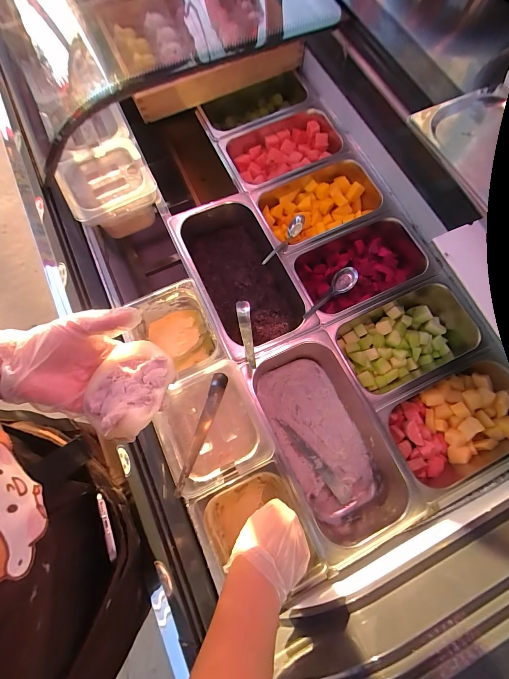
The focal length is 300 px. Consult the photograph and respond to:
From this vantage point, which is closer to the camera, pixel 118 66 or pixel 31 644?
pixel 31 644

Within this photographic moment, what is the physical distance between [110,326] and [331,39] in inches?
28.55

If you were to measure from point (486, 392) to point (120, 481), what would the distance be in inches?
26.33

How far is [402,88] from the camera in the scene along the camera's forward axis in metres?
0.705

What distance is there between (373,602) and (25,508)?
0.410 meters

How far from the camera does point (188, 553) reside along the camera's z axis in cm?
51.9

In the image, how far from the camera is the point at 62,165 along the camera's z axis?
2.050 feet

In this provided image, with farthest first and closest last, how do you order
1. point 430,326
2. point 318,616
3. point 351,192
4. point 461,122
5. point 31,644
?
point 351,192 → point 430,326 → point 461,122 → point 318,616 → point 31,644

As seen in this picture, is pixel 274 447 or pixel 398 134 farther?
pixel 398 134

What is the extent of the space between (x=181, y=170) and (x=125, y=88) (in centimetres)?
42.2

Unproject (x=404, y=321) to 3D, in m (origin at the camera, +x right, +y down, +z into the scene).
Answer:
(0.302, -0.036, 0.601)

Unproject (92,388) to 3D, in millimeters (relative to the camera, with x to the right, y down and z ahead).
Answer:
(-171, 52, 316)

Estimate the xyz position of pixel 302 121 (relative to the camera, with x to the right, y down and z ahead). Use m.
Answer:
(0.117, -0.531, 0.727)

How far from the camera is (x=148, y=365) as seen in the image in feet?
1.058

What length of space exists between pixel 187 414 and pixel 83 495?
0.621ft

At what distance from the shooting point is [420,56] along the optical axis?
0.659 meters

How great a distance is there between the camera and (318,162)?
0.676 meters

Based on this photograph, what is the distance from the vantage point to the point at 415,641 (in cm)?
30.5

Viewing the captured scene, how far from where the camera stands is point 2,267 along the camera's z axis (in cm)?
151.0

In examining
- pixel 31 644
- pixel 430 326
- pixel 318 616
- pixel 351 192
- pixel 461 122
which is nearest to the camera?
pixel 31 644

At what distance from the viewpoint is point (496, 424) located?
1.728ft

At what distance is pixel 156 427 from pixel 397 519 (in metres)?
0.394

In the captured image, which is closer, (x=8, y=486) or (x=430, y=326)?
(x=8, y=486)
